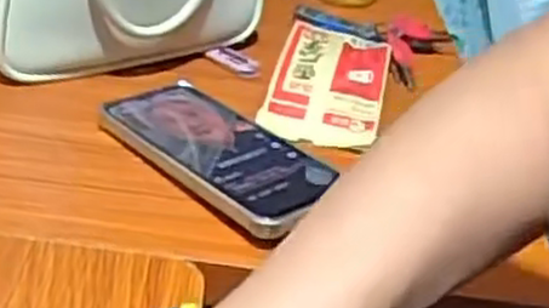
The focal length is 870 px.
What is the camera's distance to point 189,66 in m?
0.67

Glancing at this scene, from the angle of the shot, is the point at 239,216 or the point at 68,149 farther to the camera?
the point at 68,149

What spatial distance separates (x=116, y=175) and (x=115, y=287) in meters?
0.11

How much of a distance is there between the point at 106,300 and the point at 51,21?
0.791 ft

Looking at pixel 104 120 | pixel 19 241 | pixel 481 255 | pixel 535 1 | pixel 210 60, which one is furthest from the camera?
pixel 535 1

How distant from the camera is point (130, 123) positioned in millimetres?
557

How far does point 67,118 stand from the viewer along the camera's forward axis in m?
0.58

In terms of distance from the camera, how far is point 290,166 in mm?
534

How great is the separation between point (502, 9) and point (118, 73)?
140.0 centimetres

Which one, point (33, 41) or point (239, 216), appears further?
point (33, 41)

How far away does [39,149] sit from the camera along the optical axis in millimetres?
543

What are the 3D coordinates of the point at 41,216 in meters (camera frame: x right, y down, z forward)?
(-0.131, 0.036, 0.485)

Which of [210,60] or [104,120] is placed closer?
[104,120]

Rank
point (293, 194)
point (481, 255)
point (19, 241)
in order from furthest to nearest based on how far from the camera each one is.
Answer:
point (293, 194) → point (19, 241) → point (481, 255)

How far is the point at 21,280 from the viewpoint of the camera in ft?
1.43

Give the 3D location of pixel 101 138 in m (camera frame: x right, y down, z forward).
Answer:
(-0.113, -0.010, 0.562)

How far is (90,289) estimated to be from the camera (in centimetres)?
43.9

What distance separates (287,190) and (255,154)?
1.59 inches

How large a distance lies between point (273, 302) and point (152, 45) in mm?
381

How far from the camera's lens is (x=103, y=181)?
1.727 feet

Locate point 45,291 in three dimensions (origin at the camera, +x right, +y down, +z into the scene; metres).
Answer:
(-0.115, 0.069, 0.433)

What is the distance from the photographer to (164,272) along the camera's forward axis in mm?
460

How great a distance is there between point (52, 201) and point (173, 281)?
0.10 meters
